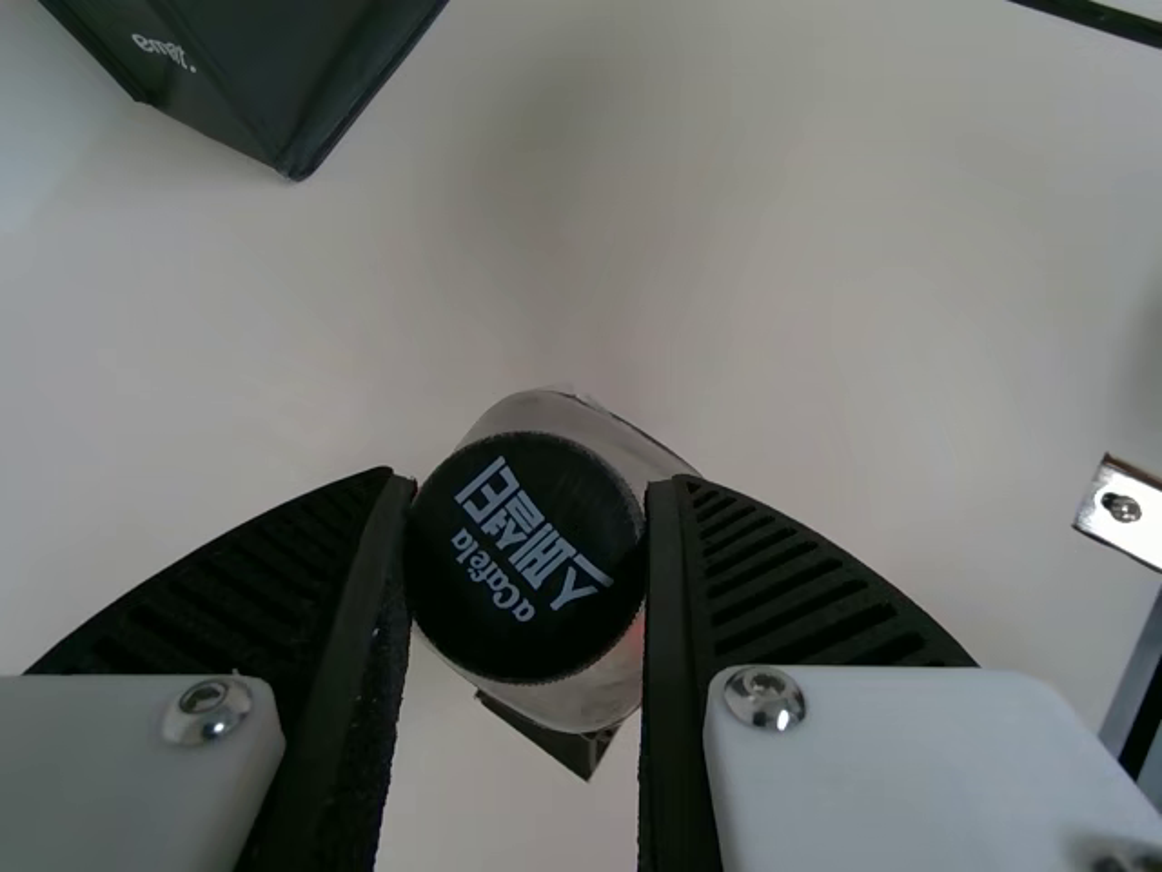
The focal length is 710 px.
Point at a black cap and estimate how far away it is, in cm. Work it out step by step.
Location: (521, 554)
Endpoints: (523, 433), (523, 682)
Size in pixels = 682 - 433 = 249 px
Real size ≈ 3.9 cm
Distance = focal length * real size / size in pixels = 710 * 3.9 / 249 = 11.1 cm
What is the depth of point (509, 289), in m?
0.365
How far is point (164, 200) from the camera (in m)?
0.402
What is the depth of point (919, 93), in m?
0.373
